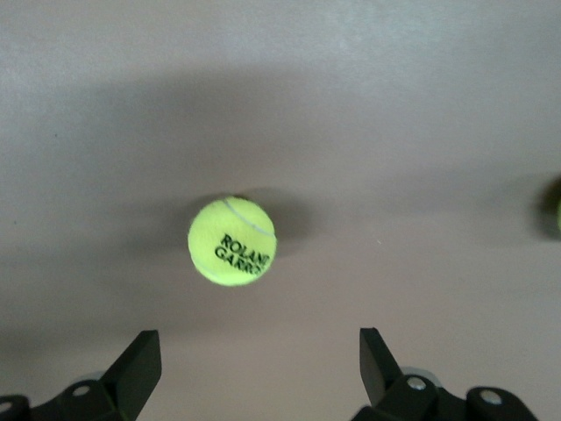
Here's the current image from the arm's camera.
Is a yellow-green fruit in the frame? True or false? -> false
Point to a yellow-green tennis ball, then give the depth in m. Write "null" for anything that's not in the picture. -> [231, 241], 0.238 meters
